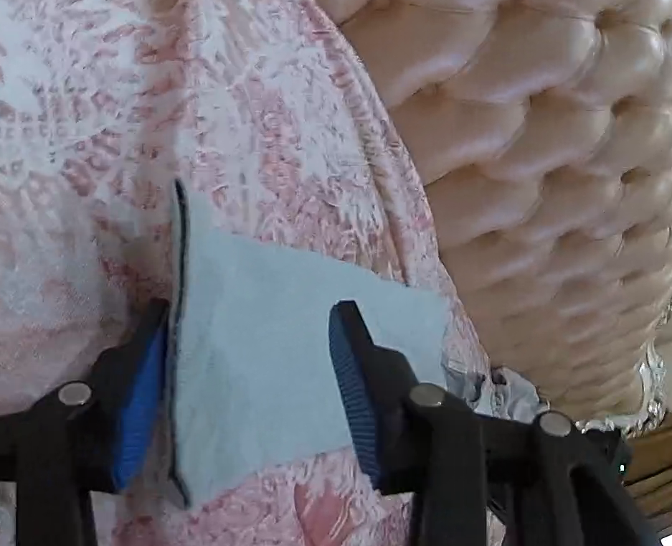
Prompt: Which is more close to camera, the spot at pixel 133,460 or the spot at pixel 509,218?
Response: The spot at pixel 133,460.

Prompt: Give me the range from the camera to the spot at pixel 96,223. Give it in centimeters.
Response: 12.6 centimetres.

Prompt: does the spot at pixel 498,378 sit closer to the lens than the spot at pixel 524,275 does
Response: No.

